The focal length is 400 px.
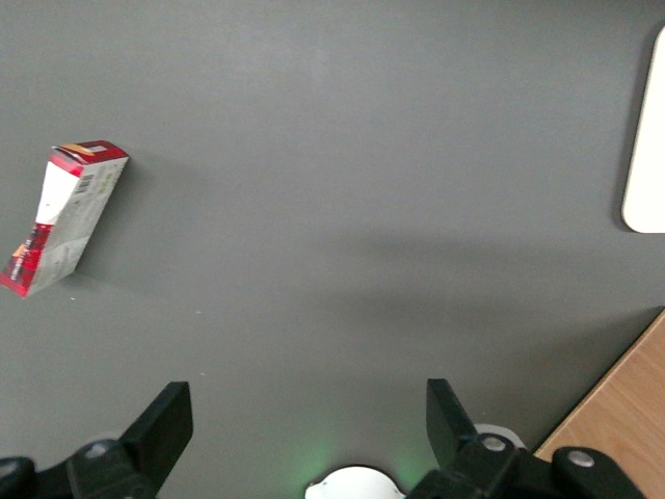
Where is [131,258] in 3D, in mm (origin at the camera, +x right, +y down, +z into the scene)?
(-308, 5, 607)

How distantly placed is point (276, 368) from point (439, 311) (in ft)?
0.894

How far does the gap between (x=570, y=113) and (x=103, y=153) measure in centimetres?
60.6

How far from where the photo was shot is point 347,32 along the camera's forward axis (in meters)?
0.501

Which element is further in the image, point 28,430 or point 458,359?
point 28,430

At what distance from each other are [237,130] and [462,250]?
0.354 meters

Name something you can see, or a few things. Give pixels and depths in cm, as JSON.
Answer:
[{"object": "tray", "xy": [646, 157], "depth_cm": 52.2}]

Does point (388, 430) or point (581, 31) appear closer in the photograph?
point (581, 31)

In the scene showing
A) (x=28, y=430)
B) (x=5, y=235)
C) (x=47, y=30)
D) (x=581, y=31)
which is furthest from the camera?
(x=28, y=430)

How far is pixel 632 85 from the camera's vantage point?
500 mm

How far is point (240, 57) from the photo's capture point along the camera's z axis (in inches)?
20.31

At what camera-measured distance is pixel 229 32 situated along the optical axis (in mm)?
508

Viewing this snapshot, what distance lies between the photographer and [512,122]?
521mm

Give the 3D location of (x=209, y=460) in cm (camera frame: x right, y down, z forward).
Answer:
(-22.5, 36.5, 71.4)

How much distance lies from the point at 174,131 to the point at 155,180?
75 millimetres

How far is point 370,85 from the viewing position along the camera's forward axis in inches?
20.35

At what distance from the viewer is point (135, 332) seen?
2.115 ft

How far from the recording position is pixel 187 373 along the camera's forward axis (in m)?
0.663
